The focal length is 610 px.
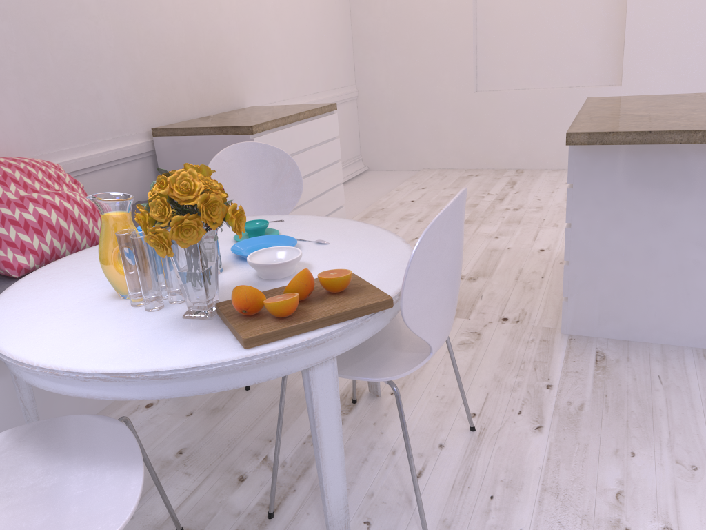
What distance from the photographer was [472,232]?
393cm

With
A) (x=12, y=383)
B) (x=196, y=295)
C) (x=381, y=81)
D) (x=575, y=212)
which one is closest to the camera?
(x=196, y=295)

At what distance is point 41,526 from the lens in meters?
1.07

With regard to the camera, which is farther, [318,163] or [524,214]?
[524,214]

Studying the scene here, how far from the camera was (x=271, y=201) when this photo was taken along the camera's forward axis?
8.66ft

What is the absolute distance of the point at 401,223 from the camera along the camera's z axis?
4.25m

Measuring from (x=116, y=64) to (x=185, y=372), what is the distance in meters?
2.52

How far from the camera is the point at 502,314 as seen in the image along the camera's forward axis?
9.02ft

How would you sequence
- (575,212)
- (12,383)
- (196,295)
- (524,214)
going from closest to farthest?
(196,295) → (12,383) → (575,212) → (524,214)

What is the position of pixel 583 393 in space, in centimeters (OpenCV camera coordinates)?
(79, 44, 211)

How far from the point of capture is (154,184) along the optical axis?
134cm

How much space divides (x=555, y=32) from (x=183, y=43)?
3.26 m

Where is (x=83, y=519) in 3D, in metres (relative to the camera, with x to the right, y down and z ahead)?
(-0.47, 0.45, 1.07)

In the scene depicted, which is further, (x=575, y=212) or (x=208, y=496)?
(x=575, y=212)

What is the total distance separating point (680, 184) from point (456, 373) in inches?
42.7

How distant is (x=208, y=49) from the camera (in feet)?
12.6

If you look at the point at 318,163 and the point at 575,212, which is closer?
the point at 575,212

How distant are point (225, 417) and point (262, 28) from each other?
3.18 metres

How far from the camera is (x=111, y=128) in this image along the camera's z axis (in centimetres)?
316

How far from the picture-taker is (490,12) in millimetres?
5390

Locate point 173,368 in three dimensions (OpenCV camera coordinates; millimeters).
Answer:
(-345, 199, 1173)

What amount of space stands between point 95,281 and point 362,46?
4.70 m

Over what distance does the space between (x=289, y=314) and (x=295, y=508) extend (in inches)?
27.3
